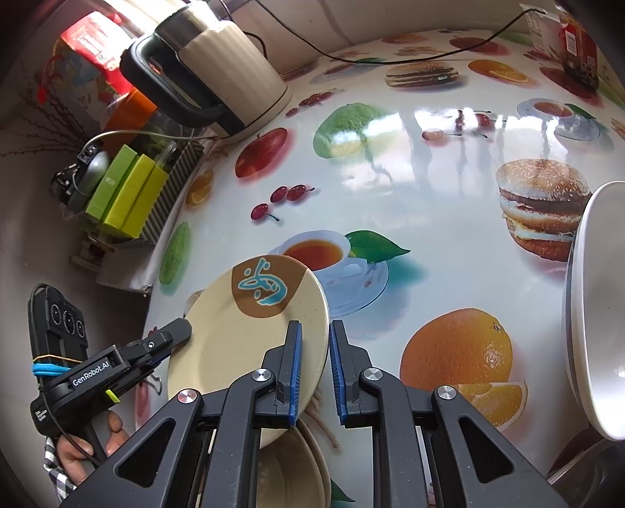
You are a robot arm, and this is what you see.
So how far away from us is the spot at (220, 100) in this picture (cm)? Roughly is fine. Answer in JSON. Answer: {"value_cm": 25}
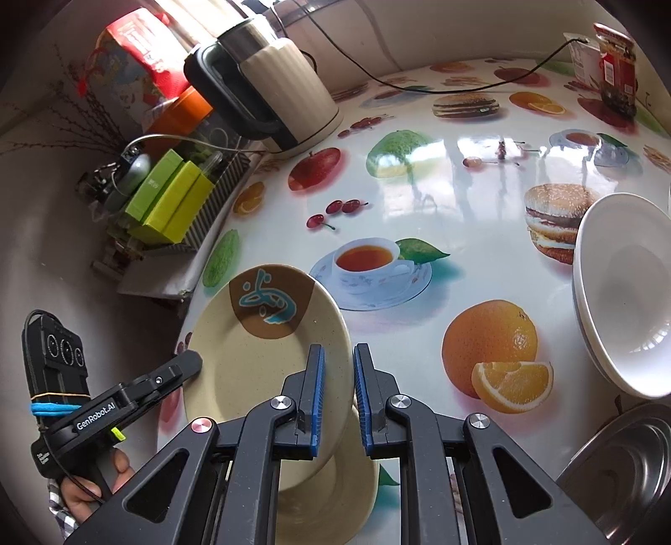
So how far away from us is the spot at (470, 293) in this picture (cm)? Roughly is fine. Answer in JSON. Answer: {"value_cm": 16}
